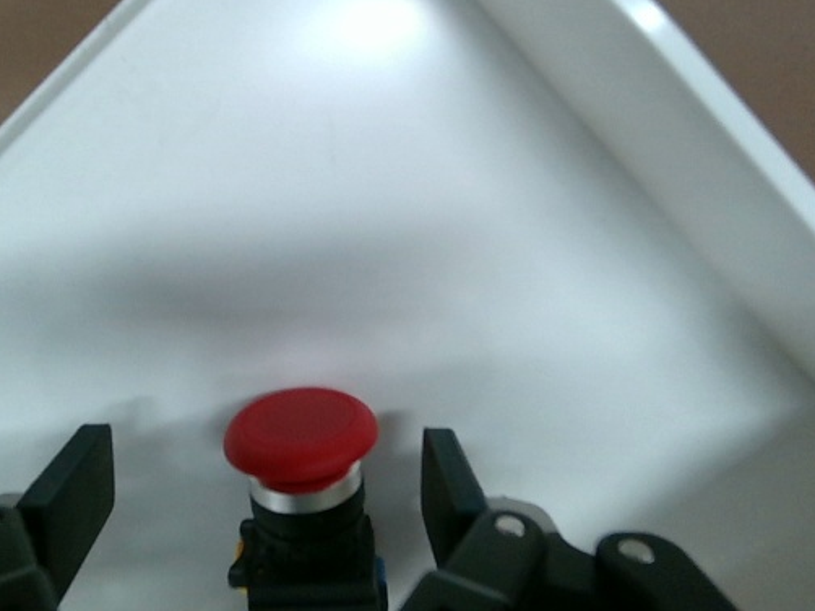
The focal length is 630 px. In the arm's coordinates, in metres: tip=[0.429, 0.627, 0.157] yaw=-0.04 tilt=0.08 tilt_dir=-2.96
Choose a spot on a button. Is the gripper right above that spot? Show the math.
Button: pixel (299, 446)
Spot straight below the gripper: (272, 452)
Error right in the picture ≈ 0.007 m
Error up in the picture ≈ 0.002 m
Picture right, in the arm's axes = (cos(yaw), sin(yaw)) = (cos(-0.04), sin(-0.04)) = (0.999, -0.040)
Picture up, in the arm's axes = (-sin(yaw), cos(yaw)) = (0.040, 0.999)
Move = error right × picture right + error up × picture up = 0.007 × (0.999, -0.040) + 0.002 × (0.040, 0.999) = (0.007, 0.002) m
Target = tip + move = (0.429, 0.627) + (0.007, 0.002) = (0.436, 0.629) m
Distance to move = √(0.007² + 0.002²) = 0.007 m
Lined up (within 0.02 m)? 0.007 < 0.02, so yes
